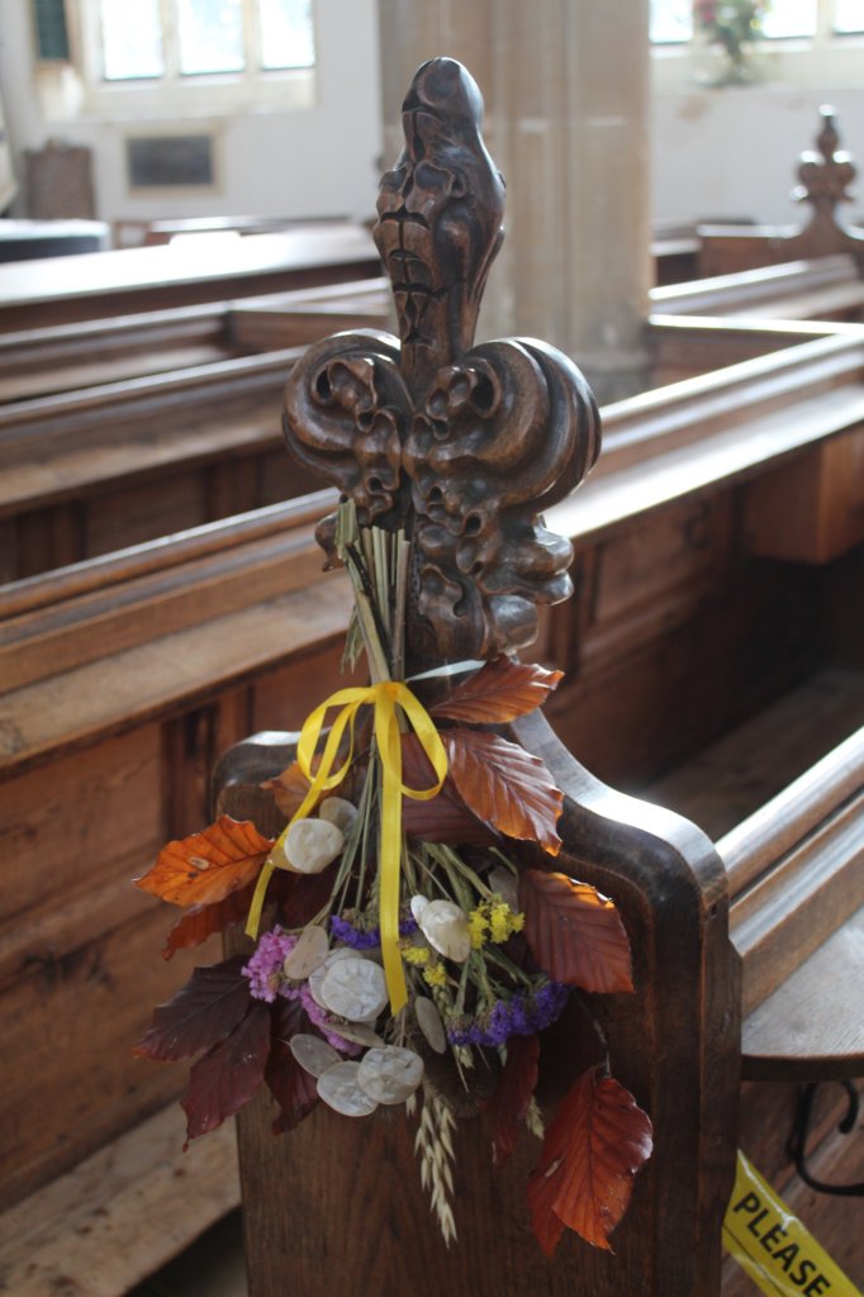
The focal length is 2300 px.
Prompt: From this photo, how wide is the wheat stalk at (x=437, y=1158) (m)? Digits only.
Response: 0.016

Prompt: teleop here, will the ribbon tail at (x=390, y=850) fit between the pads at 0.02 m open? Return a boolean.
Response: true

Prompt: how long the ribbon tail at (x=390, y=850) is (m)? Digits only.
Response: 0.148

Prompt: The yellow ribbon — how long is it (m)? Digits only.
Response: 0.152

